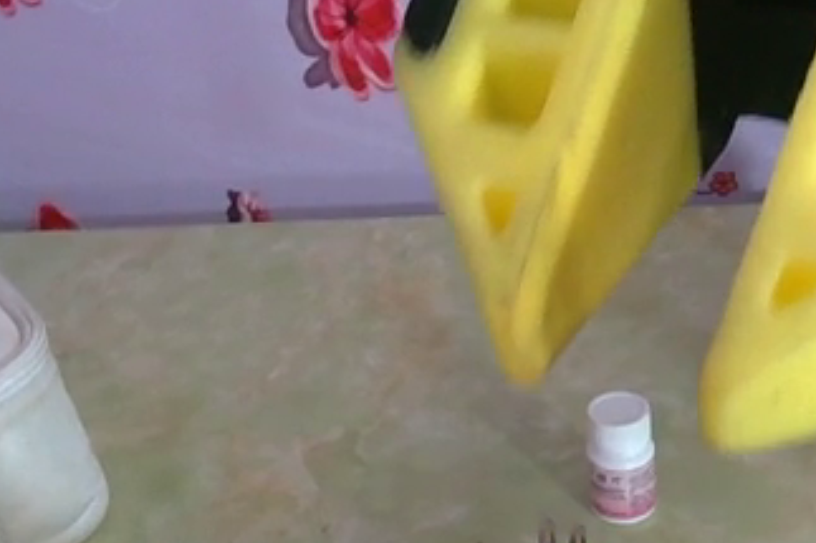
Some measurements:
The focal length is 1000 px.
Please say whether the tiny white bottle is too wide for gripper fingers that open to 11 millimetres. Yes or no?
yes
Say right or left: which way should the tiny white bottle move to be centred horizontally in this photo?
left
